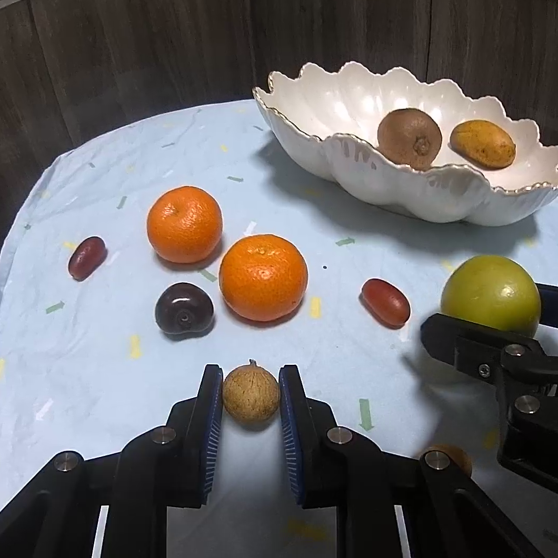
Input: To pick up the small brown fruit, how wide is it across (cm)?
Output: Something like 2.2 centimeters.
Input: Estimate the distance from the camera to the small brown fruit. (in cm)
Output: It's roughly 11.0 centimeters from the lens.
